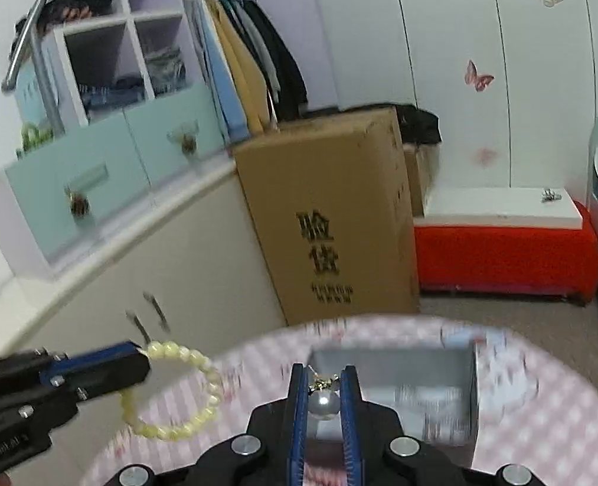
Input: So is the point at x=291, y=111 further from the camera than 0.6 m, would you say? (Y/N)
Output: Y
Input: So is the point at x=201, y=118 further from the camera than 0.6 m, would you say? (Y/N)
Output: Y
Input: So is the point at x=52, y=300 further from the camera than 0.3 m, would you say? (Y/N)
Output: Y
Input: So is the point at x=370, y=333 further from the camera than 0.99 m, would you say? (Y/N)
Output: N
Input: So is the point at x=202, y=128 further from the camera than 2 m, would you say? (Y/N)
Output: N
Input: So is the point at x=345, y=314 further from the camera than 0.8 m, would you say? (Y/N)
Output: Y
